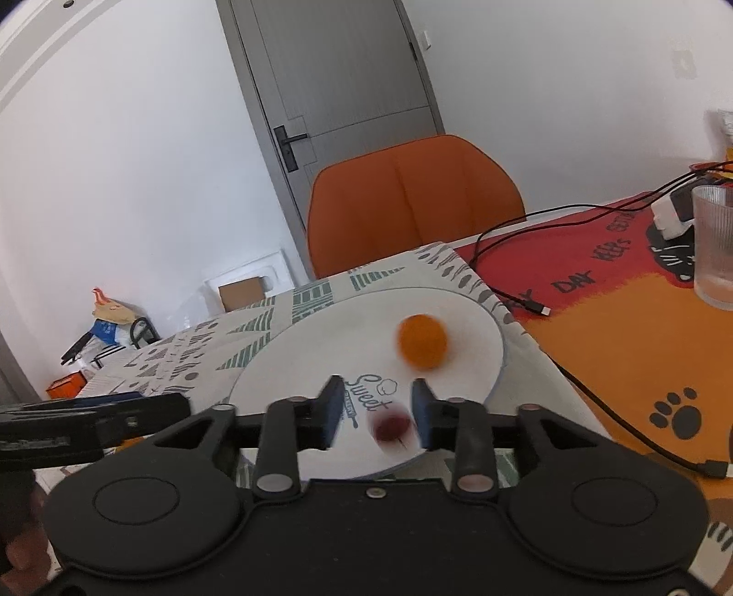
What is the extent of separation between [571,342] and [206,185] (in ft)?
5.571

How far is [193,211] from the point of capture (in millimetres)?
1513

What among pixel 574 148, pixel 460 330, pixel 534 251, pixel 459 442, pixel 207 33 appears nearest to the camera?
pixel 459 442

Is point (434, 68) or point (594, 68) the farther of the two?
point (434, 68)

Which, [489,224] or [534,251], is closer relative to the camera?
[534,251]

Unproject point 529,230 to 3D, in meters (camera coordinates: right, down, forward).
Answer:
(0.224, -0.106, 0.457)

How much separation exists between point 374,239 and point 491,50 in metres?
0.793

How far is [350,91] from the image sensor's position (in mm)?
1405

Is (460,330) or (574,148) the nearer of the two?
(460,330)

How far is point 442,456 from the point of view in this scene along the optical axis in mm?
187

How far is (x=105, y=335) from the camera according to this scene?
4.731 ft

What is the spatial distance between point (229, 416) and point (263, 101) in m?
1.680

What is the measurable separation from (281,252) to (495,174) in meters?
1.219

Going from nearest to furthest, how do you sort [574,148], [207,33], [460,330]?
[460,330] → [574,148] → [207,33]

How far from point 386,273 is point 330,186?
1.116 ft

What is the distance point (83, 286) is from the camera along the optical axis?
1510 mm

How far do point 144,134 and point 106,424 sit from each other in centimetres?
184.4

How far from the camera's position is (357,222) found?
0.705 metres

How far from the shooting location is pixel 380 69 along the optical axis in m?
1.379

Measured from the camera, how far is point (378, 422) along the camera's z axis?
222 mm

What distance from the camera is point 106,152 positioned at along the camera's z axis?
1.275m

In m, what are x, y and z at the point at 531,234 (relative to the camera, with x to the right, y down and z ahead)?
(0.225, -0.099, 0.455)

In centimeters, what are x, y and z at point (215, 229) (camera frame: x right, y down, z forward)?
(-81.1, -37.3, 157.0)
